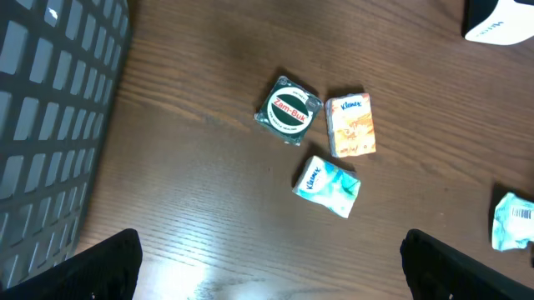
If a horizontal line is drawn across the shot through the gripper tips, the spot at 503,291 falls below it.
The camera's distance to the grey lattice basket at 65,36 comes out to 0.18 metres.
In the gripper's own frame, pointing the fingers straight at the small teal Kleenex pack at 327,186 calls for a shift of 0.07 metres right and 0.11 metres down.
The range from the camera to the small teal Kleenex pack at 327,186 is 0.32 metres.
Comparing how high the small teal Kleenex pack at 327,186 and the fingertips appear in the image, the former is higher.
